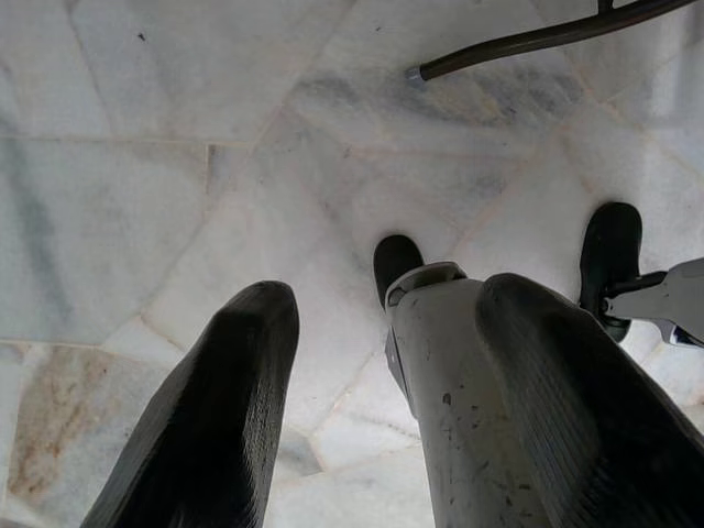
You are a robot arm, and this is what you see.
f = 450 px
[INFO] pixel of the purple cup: not in the image
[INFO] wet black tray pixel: not visible
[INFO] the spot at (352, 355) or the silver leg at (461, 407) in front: the silver leg at (461, 407)
